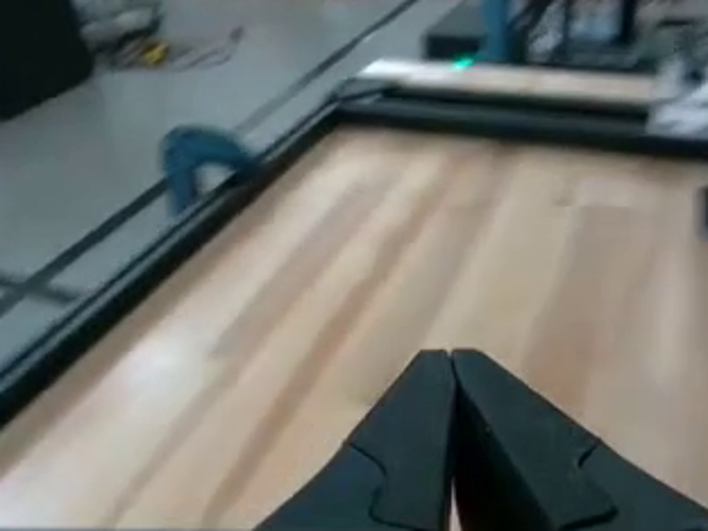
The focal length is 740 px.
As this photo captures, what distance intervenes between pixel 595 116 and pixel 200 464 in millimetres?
458

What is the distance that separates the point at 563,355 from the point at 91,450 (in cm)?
25.0

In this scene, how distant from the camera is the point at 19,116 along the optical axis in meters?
3.368

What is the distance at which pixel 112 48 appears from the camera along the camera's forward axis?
4063mm

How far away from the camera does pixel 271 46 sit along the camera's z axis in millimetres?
3947

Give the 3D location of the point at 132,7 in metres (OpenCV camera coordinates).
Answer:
(-1.240, -1.448, 4.166)

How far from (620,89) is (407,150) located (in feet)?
0.724

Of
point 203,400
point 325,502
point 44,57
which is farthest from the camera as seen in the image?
point 44,57

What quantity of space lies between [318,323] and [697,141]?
340 mm

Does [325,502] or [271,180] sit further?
[271,180]

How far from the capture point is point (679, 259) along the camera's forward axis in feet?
1.516

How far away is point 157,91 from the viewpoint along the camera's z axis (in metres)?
3.524

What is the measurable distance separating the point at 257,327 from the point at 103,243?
206.6cm

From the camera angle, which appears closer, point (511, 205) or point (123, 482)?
point (123, 482)

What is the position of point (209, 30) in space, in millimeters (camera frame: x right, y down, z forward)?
(-828, -1357, 4271)

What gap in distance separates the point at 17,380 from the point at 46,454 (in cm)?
4.9

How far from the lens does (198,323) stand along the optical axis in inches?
17.88

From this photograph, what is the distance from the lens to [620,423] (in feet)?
1.156

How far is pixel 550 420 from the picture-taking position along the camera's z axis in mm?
79

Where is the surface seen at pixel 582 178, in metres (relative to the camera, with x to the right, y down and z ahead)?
(0.178, -0.068, 0.565)

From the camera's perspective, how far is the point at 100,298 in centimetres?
45.3

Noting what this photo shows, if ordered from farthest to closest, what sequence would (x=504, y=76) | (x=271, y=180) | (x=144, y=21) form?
(x=144, y=21) → (x=504, y=76) → (x=271, y=180)

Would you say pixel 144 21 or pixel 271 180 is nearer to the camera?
pixel 271 180
